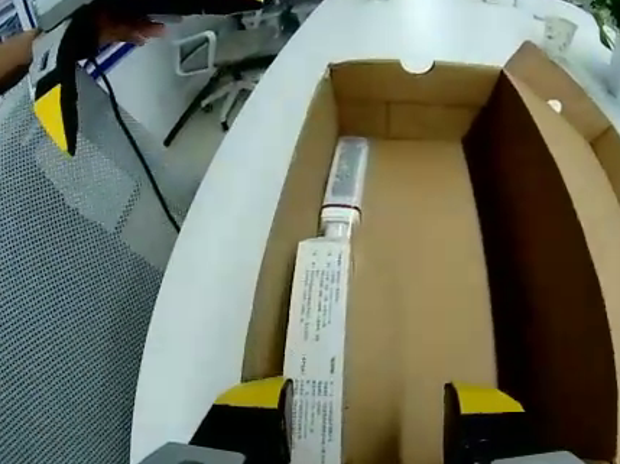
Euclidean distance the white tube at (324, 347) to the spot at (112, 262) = 21.1 cm
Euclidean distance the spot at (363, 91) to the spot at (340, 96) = 2.1 cm
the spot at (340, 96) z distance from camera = 24.9 cm
